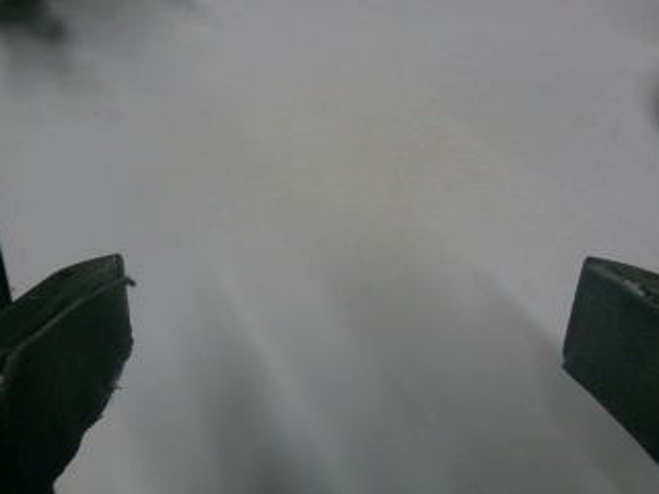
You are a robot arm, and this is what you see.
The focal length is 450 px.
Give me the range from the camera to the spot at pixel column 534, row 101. About 22.8 cm.
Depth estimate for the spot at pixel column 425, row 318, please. About 15.6 cm.
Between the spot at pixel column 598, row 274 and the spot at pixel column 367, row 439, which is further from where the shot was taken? The spot at pixel column 367, row 439.
